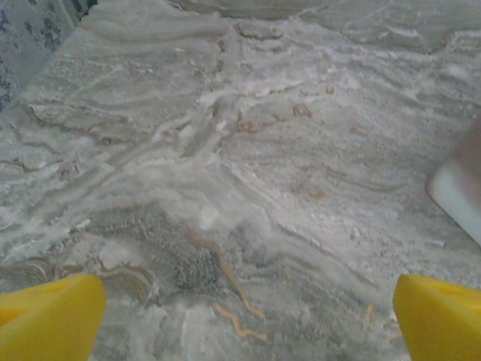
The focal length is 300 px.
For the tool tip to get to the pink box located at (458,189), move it 4.3in to the right, 0.1in up and 2.7in forward.
